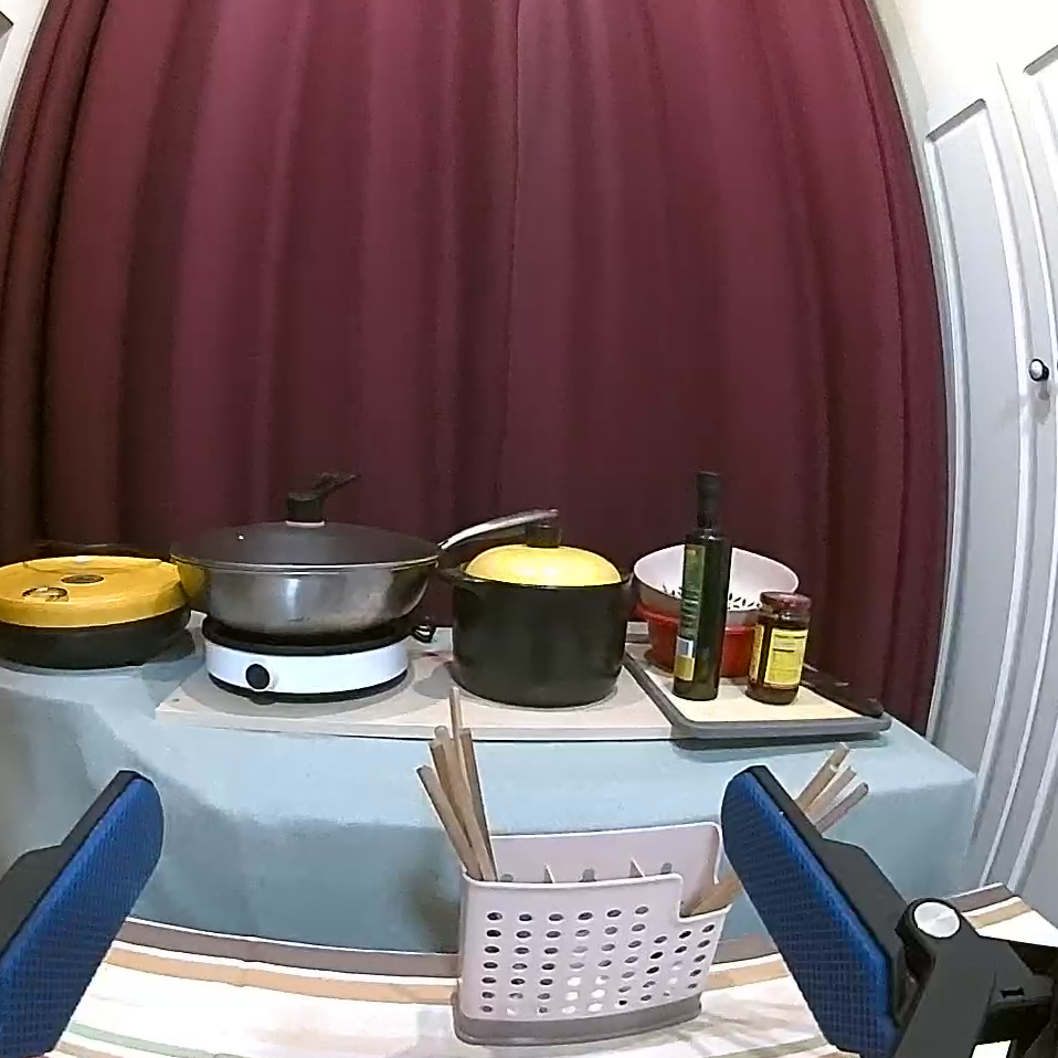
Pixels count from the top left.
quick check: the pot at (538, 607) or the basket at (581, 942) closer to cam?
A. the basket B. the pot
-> A. the basket
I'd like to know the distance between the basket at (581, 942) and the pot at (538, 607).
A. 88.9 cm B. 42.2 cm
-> B. 42.2 cm
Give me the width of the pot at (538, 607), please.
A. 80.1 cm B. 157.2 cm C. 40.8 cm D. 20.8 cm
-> D. 20.8 cm
